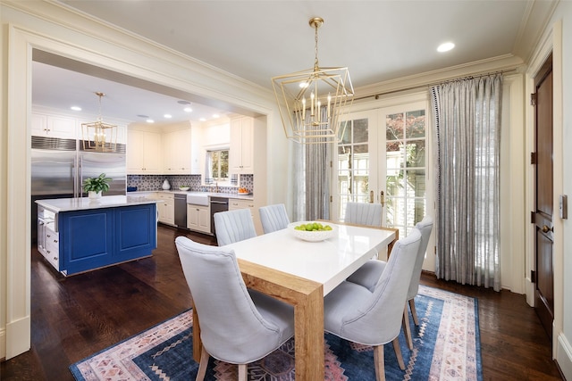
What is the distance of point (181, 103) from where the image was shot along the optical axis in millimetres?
4535

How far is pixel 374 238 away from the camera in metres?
2.12

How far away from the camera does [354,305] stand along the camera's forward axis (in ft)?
5.10

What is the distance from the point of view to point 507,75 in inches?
109

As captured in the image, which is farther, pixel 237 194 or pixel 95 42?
pixel 237 194

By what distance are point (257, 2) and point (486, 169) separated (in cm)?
285

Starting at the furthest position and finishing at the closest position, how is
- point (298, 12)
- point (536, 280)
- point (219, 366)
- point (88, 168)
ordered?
point (88, 168), point (536, 280), point (298, 12), point (219, 366)

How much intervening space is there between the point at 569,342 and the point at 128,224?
4587mm

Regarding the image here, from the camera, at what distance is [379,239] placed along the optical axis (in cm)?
210

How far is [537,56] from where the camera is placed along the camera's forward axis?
2.23m

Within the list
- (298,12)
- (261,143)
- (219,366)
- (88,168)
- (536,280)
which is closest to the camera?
(219,366)

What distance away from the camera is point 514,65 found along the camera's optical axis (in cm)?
269

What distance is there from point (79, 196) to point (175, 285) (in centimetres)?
373

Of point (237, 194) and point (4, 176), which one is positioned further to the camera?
point (237, 194)

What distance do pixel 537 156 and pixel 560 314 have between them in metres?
1.42

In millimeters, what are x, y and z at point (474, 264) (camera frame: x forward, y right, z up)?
(2896, 2147, -846)

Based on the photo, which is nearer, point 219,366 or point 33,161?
point 219,366

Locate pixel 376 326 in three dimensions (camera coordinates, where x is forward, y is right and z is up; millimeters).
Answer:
(1330, 475, -712)

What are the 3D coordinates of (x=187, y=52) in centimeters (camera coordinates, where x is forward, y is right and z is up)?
(266, -103, 145)

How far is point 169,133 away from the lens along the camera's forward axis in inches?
267

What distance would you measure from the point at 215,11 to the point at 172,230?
16.5 feet

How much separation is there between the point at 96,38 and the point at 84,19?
0.14 meters

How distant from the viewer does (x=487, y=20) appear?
210 cm
